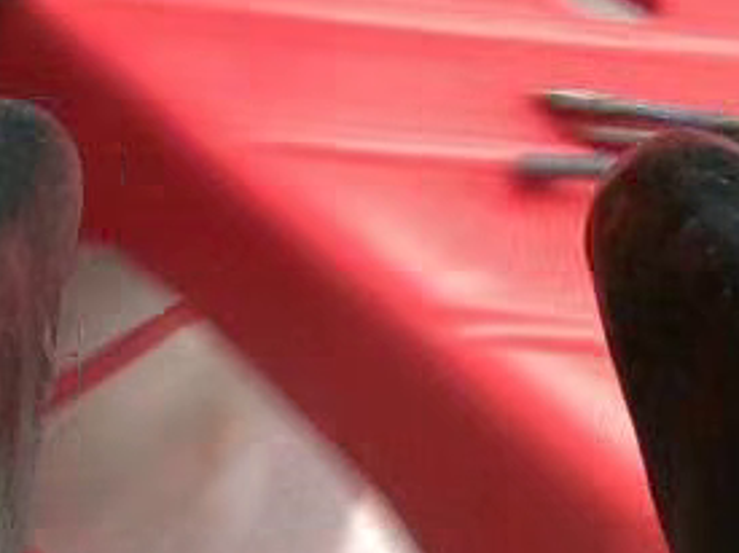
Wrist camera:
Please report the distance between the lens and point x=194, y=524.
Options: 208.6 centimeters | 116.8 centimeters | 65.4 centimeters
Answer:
65.4 centimeters
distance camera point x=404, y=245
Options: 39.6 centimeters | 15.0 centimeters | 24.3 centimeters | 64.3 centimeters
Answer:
24.3 centimeters
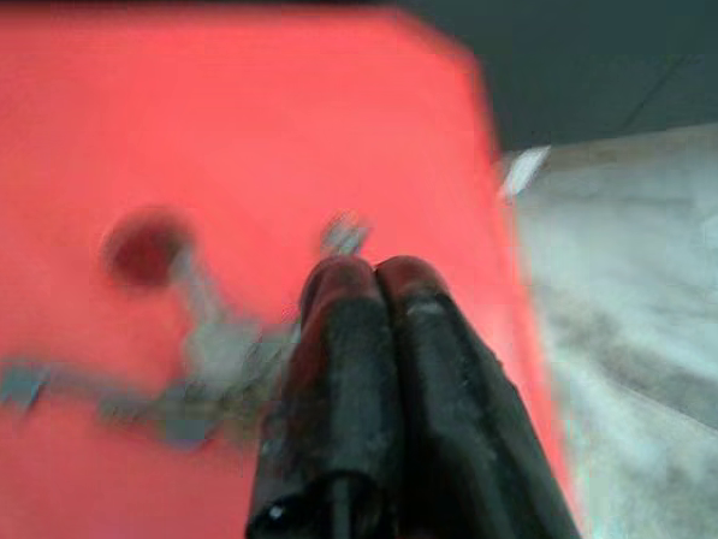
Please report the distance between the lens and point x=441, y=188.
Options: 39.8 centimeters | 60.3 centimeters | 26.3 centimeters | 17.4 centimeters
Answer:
17.4 centimeters
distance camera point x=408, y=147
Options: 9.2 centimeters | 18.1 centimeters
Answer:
18.1 centimeters
